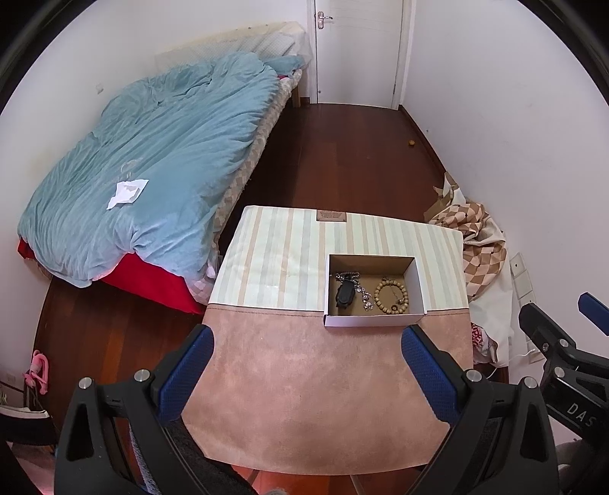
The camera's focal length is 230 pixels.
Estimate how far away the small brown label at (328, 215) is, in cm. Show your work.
True span ≈ 7.6 cm
Edges: (316, 215), (346, 216)
Apparent span = √((346 − 316)² + (216 − 215)²) = 30 px
Depth = focal length × true span / apparent span = 230 × 7.6 / 30 = 58.3 cm
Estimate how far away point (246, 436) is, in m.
0.315
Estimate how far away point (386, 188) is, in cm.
129.6
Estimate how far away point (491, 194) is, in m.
0.833
